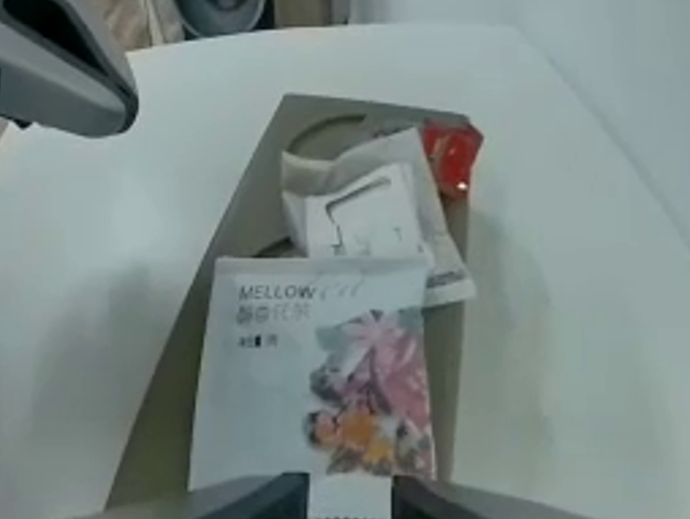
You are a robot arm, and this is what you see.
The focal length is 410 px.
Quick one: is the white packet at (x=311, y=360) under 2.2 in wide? Nope.
